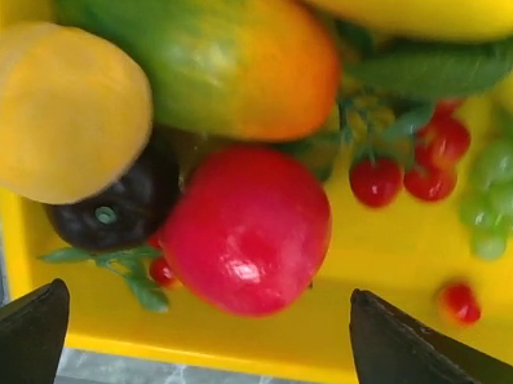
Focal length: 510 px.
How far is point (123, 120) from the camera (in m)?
0.176
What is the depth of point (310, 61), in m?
0.190
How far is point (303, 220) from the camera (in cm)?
21.2
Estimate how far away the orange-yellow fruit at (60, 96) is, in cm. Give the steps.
True size ≈ 6.0 cm
Edges: (17, 193), (89, 34)
Size in pixels = √((89 − 17)² + (193 − 34)²) = 175 px
Depth = focal length × true size / size in pixels = 510 × 6.0 / 175 = 17.5 cm
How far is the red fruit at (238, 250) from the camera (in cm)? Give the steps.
True size ≈ 7.3 cm
Edges: (209, 301), (293, 158)
Size in pixels = √((293 − 209)² + (301 − 158)²) = 166 px
Depth = focal length × true size / size in pixels = 510 × 7.3 / 166 = 22.4 cm
